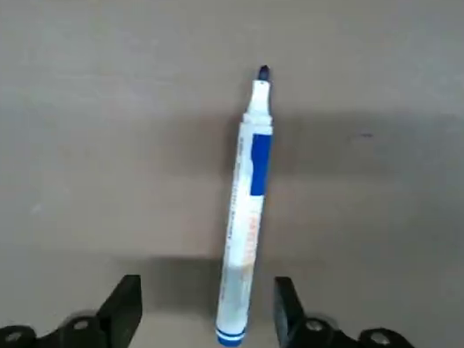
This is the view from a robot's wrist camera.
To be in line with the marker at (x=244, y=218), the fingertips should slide 16 millimetres right.
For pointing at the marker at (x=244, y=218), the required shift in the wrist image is up.
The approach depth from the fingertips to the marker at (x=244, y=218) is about 8 millimetres.
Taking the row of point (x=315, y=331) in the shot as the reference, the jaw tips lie above it.
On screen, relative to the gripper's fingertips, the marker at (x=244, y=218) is higher.
